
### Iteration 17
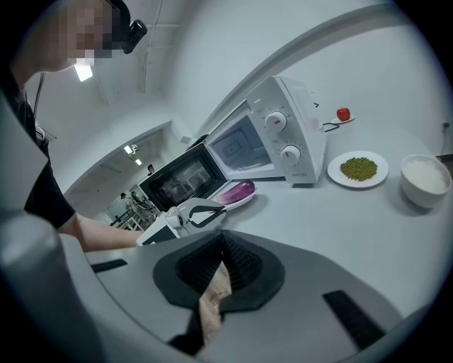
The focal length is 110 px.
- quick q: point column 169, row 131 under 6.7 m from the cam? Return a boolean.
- true
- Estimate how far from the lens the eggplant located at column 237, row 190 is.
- 0.287 m
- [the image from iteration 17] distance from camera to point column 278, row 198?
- 0.267 m
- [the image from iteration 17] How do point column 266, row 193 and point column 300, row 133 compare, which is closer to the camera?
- point column 300, row 133

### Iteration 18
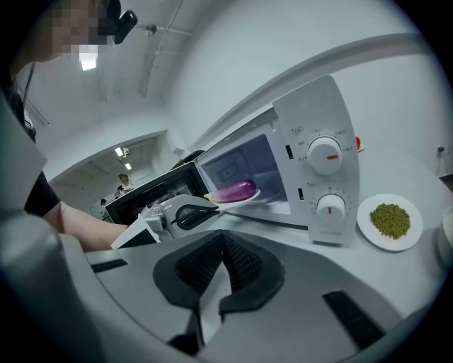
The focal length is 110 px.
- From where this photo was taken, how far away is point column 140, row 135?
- 1.800 m
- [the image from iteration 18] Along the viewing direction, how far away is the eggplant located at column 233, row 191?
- 0.249 m

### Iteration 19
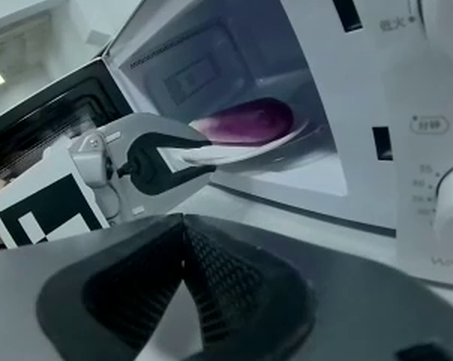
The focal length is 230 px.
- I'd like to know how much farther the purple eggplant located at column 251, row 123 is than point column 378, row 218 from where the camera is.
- 0.064 m
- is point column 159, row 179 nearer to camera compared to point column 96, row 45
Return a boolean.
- true
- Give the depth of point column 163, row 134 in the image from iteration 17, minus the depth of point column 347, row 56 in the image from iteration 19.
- 3.539 m

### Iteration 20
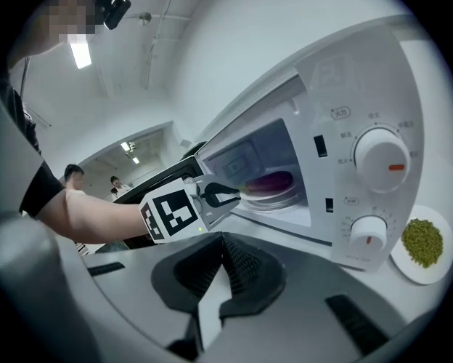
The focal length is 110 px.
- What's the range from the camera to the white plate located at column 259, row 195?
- 0.298 m
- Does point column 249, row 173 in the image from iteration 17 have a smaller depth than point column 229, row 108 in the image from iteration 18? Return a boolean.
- true
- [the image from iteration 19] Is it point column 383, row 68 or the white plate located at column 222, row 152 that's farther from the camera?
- the white plate located at column 222, row 152
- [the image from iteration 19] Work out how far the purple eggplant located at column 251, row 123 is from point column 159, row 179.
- 0.108 m
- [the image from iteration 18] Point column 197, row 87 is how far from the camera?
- 1.358 m
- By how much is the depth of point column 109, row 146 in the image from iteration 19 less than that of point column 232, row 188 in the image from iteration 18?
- 0.083 m
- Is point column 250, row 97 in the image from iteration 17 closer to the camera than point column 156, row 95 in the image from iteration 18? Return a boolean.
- true
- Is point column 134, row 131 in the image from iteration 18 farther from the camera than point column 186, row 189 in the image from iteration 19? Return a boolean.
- true
